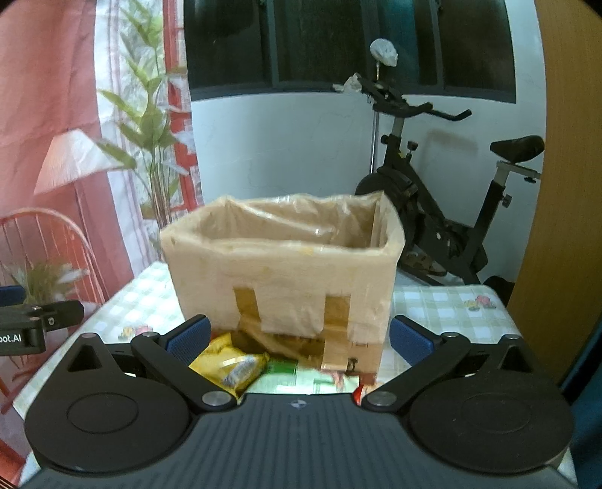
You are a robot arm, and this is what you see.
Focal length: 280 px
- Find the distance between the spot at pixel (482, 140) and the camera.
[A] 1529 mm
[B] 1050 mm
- B
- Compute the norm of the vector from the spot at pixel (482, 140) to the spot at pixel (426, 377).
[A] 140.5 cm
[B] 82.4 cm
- A
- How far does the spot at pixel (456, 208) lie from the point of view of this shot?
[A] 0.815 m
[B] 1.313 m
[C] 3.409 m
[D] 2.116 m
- B
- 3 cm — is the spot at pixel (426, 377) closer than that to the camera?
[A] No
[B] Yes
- A
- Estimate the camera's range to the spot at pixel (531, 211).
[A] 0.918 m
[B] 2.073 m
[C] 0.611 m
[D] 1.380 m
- A
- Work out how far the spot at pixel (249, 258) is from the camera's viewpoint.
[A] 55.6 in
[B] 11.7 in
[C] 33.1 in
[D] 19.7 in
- B
